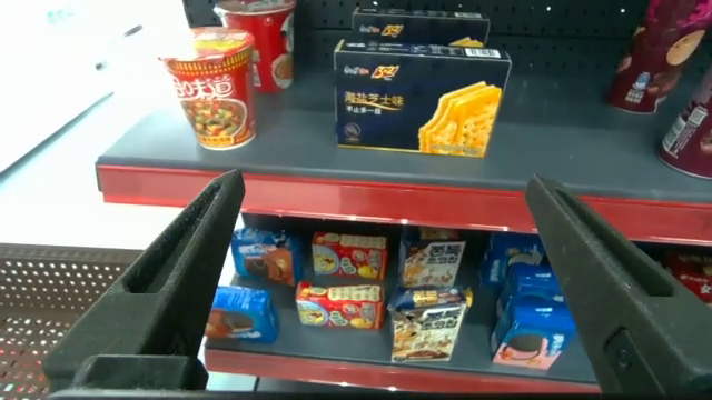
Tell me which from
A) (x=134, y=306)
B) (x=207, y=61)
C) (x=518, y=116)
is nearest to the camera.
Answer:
(x=134, y=306)

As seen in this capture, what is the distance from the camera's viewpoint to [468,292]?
21.79 inches

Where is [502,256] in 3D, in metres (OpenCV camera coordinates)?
(0.276, 0.098, 0.684)

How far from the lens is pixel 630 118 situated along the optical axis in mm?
452

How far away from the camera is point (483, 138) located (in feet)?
1.178

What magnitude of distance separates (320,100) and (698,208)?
408mm

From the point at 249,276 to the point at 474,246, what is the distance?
46.8cm

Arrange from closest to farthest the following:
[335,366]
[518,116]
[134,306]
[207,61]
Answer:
[134,306] → [207,61] → [518,116] → [335,366]

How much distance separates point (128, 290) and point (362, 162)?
0.296 metres

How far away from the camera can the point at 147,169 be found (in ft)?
1.192

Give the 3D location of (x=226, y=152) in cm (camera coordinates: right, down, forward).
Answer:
(-13.4, -5.3, 37.6)

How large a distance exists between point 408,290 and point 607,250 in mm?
479

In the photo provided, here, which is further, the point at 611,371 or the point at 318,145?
the point at 318,145

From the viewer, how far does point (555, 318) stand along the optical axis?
0.541m

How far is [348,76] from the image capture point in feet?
1.086

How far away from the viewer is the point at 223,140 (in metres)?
0.372

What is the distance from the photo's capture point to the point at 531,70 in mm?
548

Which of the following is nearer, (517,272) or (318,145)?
(318,145)

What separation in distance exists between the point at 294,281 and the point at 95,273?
40.4 centimetres

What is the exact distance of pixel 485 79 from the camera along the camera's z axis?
1.055ft

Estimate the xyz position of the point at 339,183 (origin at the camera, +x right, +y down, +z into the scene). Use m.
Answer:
(-0.015, -0.019, 0.345)

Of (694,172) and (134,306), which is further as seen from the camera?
(694,172)

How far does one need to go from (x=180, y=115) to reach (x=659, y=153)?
0.543 metres
